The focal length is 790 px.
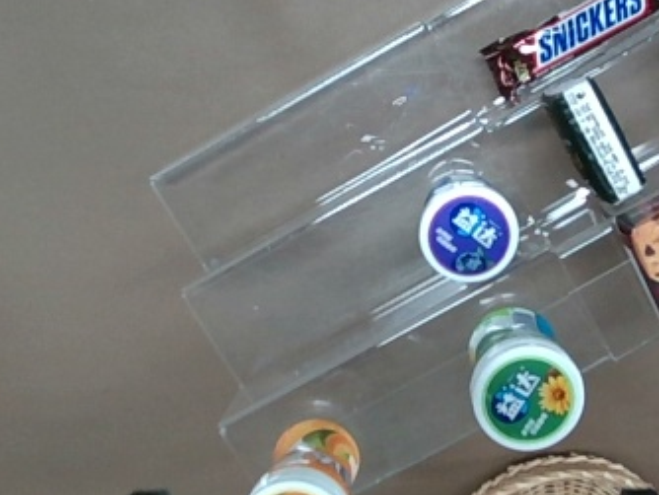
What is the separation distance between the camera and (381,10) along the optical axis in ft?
1.813

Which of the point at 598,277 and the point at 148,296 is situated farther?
the point at 148,296

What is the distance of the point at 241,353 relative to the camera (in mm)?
612

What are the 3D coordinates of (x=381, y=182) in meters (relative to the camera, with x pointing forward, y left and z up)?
(0.566, -0.038, 0.047)

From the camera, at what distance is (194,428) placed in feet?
2.086

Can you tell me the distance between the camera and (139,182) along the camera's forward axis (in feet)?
1.971

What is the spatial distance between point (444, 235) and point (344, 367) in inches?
7.88

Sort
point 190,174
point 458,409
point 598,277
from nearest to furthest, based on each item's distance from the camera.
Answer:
point 598,277, point 458,409, point 190,174

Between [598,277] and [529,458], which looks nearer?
[598,277]

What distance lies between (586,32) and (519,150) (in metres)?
0.141

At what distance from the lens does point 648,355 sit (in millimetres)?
570

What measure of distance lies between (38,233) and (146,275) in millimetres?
83

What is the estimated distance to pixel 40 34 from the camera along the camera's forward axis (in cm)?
58.9

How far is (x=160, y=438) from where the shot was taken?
64.2 centimetres

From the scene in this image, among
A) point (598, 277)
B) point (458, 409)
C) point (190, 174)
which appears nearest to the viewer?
point (598, 277)

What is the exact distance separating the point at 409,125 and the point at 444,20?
7.8cm

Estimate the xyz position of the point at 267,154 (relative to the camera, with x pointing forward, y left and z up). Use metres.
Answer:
(0.580, 0.044, 0.067)

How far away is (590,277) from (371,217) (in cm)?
17.6

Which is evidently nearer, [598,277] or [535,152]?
[598,277]

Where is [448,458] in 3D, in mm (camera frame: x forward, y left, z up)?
(612, -93, -166)

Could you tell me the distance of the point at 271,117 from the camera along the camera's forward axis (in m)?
0.574

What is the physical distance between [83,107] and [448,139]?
0.263 meters

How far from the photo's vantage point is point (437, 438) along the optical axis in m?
0.526
